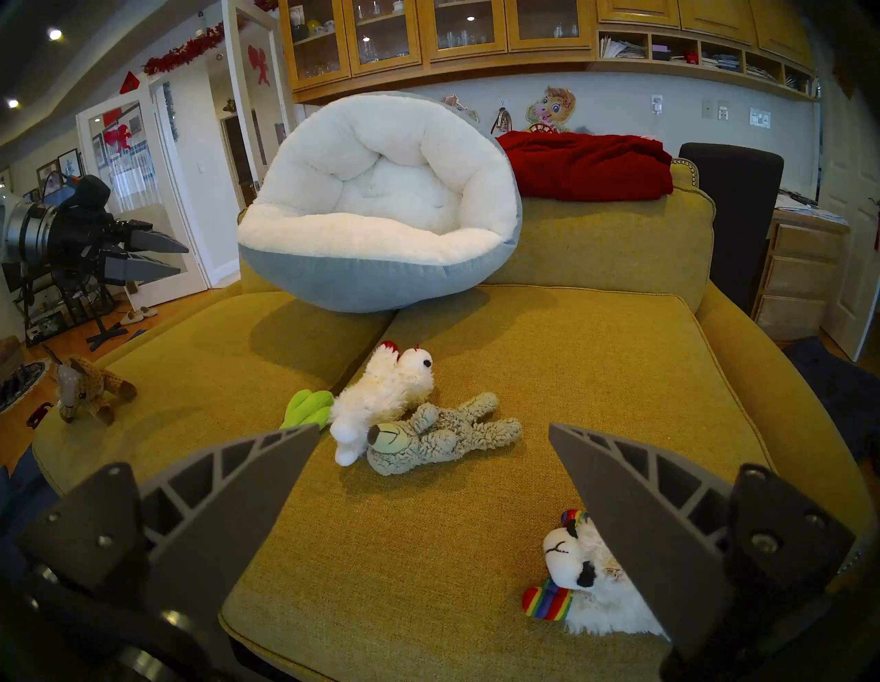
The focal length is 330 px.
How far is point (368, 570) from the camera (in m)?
0.256
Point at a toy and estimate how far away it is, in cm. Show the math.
Position in the image: (438, 434)
Opposite edges: (435, 405), (448, 461)
Apparent size = √((448 − 435)² + (461 − 405)²) = 57 px
True size ≈ 5.4 cm
Distance = focal length × true size / apparent size = 330 × 5.4 / 57 = 31.3 cm
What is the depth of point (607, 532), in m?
0.077
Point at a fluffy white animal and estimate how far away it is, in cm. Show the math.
Position in the image: (395, 384)
Opposite edges: (335, 456), (421, 349)
Apparent size = √((421 − 335)² + (456 − 349)²) = 137 px
True size ≈ 15.8 cm
Distance = focal length × true size / apparent size = 330 × 15.8 / 137 = 38.1 cm
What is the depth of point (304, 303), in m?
0.708
